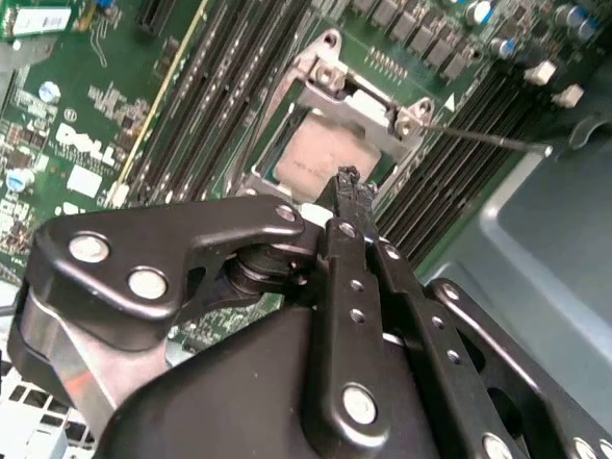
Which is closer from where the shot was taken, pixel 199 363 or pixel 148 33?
pixel 199 363

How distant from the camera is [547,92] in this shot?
184mm

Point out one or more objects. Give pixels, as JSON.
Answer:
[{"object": "thin locking lever", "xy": [492, 137]}]

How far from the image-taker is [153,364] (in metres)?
0.07

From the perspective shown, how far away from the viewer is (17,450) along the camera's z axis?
0.22 metres

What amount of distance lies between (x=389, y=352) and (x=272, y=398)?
34mm

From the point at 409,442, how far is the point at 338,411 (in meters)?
0.02

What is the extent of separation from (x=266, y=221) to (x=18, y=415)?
0.726 ft

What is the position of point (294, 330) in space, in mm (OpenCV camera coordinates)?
(-2, 20, 82)

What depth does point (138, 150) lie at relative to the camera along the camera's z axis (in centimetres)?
19.2

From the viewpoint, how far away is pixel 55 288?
6.6cm

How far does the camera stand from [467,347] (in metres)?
0.11

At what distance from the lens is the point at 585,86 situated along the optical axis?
0.20 metres

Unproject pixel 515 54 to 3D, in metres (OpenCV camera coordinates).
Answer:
(0.096, -0.080, 0.184)

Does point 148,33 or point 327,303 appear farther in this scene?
point 148,33

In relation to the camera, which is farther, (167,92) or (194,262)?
(167,92)

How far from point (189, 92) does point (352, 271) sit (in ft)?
0.41

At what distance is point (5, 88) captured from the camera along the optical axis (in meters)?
0.17
